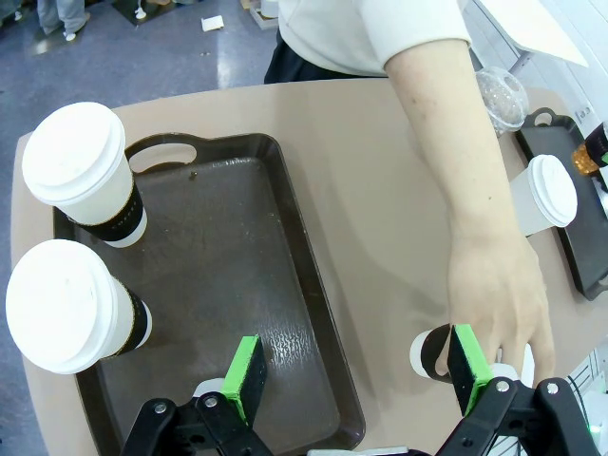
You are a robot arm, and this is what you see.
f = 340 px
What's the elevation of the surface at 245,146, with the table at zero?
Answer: 2 centimetres
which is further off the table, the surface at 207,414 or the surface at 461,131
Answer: The surface at 207,414
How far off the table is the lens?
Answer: 38 centimetres
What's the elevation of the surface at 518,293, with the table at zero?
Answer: 19 centimetres
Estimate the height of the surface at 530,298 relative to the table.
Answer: 19 centimetres
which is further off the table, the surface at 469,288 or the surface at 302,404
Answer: The surface at 469,288
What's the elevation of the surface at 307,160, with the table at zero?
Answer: 0 centimetres
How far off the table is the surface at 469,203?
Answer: 18 centimetres
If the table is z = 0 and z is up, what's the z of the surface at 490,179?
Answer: 19 centimetres
